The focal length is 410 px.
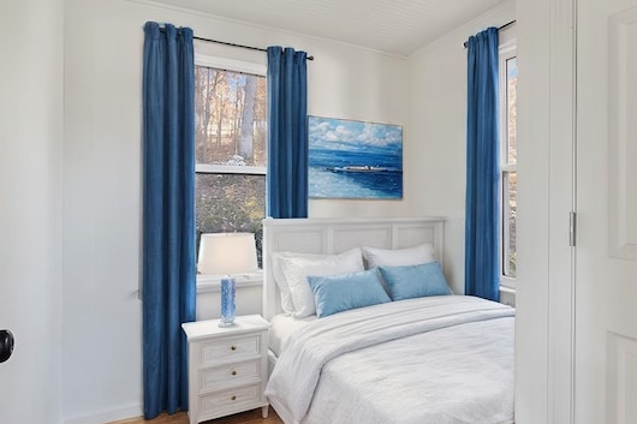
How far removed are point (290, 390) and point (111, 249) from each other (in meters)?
1.52

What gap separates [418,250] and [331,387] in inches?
64.4

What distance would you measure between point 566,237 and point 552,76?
0.44 m

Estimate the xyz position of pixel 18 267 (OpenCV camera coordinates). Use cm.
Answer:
(-117, 22, 166)

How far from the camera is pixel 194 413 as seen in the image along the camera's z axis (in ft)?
7.95

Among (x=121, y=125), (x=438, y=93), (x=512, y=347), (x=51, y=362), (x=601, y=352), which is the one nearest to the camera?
(x=601, y=352)

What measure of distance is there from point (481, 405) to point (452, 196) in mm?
1980

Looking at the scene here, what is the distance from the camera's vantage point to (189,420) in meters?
2.59

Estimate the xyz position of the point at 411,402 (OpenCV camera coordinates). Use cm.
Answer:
(35, 71, 148)

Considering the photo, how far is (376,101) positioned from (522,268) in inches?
105

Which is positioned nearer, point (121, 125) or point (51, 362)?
point (51, 362)

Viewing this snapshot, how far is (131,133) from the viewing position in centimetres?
277

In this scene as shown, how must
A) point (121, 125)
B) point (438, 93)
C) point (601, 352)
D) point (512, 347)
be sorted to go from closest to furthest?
point (601, 352) → point (512, 347) → point (121, 125) → point (438, 93)

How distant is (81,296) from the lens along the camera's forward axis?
263cm

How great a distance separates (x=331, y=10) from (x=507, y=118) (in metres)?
1.49

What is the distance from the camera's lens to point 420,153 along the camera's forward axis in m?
3.55

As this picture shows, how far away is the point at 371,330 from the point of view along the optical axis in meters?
2.09

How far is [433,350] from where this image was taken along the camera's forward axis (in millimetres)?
1921

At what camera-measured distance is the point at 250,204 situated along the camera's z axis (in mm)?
3182

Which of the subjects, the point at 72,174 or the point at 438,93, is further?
the point at 438,93

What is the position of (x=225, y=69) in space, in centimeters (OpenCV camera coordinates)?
(-70, -108, 312)

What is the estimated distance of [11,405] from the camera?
1574mm
